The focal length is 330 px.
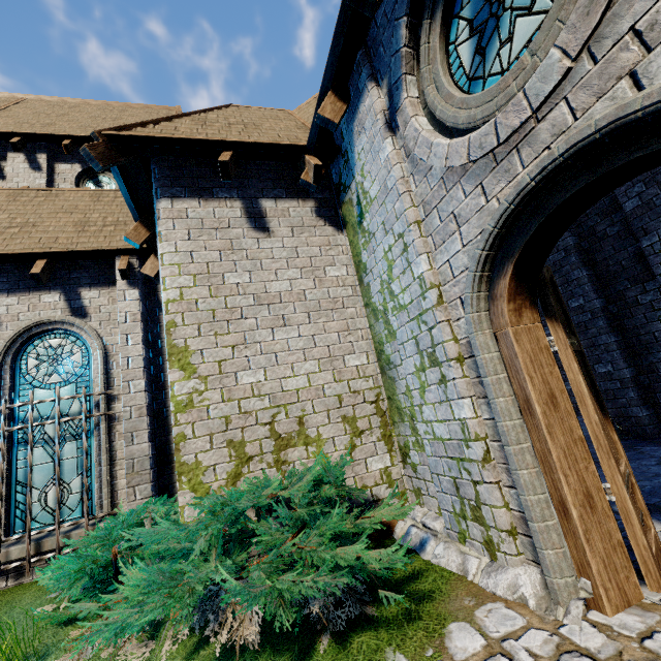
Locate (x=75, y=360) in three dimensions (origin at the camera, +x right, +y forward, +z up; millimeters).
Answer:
(-5239, 6801, -627)

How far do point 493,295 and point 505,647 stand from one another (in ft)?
8.08

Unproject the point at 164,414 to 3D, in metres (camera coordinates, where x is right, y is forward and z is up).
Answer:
(-3.45, 6.88, -1.75)

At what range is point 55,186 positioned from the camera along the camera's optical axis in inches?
418

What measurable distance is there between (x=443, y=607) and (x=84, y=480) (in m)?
6.34

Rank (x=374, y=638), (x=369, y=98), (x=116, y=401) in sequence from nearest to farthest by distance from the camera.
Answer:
(x=374, y=638) < (x=369, y=98) < (x=116, y=401)

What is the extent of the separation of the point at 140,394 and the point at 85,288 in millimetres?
2775

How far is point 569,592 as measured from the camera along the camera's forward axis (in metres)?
2.32

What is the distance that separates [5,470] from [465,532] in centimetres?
766

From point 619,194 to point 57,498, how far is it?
38.4 ft

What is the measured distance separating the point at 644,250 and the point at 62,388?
37.5 feet

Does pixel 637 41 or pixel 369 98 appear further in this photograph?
pixel 369 98

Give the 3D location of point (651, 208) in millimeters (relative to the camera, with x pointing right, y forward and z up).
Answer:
(5704, 5879, 2177)

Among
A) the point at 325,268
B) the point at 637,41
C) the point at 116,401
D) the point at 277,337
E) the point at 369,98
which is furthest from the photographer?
the point at 116,401

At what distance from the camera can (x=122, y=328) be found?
22.1 feet

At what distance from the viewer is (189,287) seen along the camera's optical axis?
4770 millimetres

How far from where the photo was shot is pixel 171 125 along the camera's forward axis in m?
5.53

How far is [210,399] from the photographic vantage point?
14.5 ft

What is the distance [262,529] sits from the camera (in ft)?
9.86

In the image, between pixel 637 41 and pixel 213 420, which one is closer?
pixel 637 41

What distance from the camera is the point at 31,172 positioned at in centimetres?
1035

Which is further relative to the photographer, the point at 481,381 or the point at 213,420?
the point at 213,420

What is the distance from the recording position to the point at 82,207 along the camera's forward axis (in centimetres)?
847
